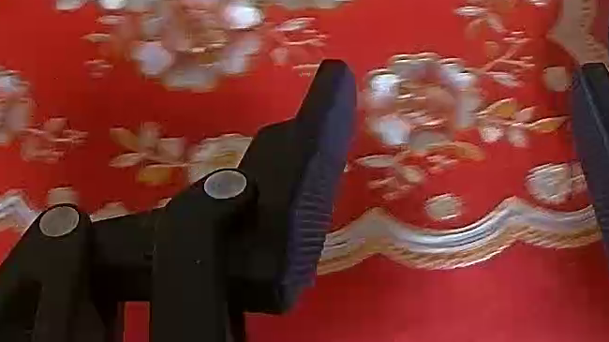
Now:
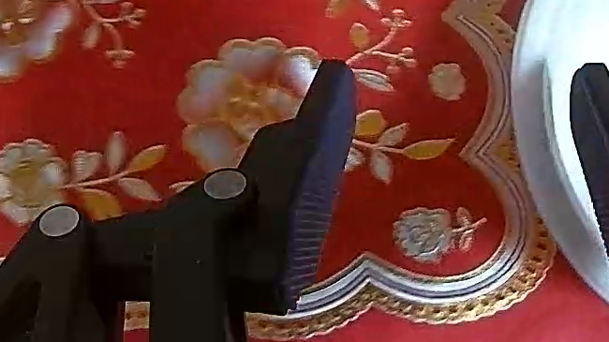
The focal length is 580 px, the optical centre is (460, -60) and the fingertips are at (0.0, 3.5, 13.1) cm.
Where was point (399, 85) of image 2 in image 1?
[524, 82]
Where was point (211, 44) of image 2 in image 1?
[380, 58]
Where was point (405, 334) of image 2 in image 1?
[541, 258]
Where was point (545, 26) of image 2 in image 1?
out of view
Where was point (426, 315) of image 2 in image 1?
[558, 241]
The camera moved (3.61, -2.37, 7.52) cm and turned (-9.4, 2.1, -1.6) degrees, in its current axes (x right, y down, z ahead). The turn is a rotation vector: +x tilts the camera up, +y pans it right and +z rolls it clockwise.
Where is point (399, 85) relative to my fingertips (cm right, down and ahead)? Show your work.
In image 1: (524, 82)
Lens distortion: small
Without the rotation = (524, 82) rotated by (9.4, -2.1, 1.6) degrees = (499, -15)
Disparity in x = 499 - 399 = 100 px
Pixels from centre = 499 - 460 = 39 px
Depth = (focal length × move right - pixels from centre × move ahead) / disparity = (580 × 3.61 - 39 × 7.52) / 100 = (2093.8 - 293.28) / 100 = 1800.52 / 100 = 18.0 cm
Right of the camera = (x - centre x) × depth / focal length = (399 - 460) × 18.0 / 580 = -1.9 cm
Down from the camera = (y - centre y) × depth / focal length = (85 - (-60)) × 18.0 / 580 = 4.5 cm
Offset = (right, down, depth) - fingertips = (-1.9, 4.5, 18.0) - (0.0, 3.5, 13.1) = (-1.9, 1.0, 4.9) cm
Would the fingertips close on that exact spot? no
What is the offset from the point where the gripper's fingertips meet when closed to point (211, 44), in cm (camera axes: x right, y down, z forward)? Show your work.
In image 1: (380, 58)
Lens distortion: too large to triangulate
Depth by eye ≈ 17.0 cm
Right of the camera ≈ -7.9 cm
Down from the camera ≈ 3.3 cm
Offset = (right, down, depth) - fingertips = (-7.9, 3.3, 17.0) - (0.0, 3.5, 13.1) = (-7.9, -0.2, 3.9) cm
Would the fingertips close on that exact spot? no
